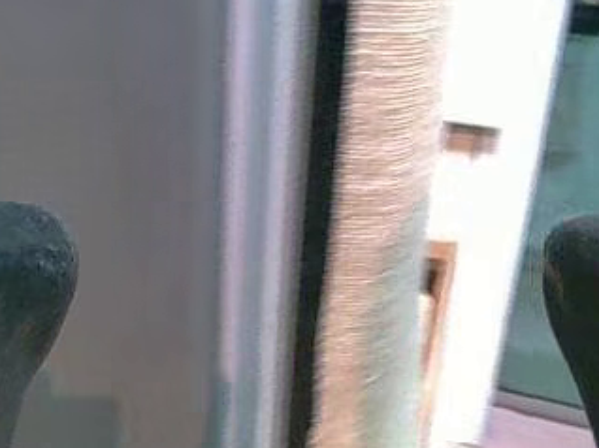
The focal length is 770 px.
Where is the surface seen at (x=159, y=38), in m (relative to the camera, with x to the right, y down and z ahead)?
(-0.044, -0.058, 0.235)

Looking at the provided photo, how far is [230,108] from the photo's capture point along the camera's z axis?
0.801ft

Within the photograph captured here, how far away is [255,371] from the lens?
11.22 inches

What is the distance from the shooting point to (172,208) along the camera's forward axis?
0.260 meters

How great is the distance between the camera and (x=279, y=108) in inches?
9.39

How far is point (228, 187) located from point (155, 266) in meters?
0.041

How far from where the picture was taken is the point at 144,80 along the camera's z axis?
242mm

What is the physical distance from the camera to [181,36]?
233mm

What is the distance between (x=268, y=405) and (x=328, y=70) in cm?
12.6

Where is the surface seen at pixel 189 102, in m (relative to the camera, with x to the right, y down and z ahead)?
(-0.036, -0.039, 0.243)

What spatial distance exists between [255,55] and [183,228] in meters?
0.066

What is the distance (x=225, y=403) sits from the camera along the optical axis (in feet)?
0.958

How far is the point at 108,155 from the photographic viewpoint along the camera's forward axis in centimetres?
25.6

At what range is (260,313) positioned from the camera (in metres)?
0.272

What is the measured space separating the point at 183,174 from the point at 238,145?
0.021 meters

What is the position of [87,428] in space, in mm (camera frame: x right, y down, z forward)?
(-86, 83, 310)
